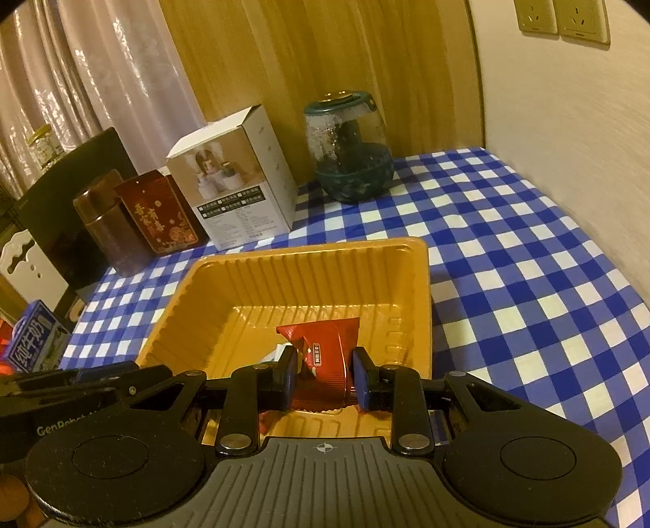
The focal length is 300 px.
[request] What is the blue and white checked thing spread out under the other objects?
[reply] It is a tablecloth.
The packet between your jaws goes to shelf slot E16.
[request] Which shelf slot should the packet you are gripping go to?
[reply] It should go to shelf slot E16.
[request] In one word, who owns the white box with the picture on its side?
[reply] Unknown
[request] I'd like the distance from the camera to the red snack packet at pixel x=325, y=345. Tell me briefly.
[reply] 14.3 cm or so.
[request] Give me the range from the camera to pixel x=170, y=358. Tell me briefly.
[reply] Roughly 29.3 cm from the viewpoint.
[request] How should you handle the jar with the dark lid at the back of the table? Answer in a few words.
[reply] Gently, keeping it upright.
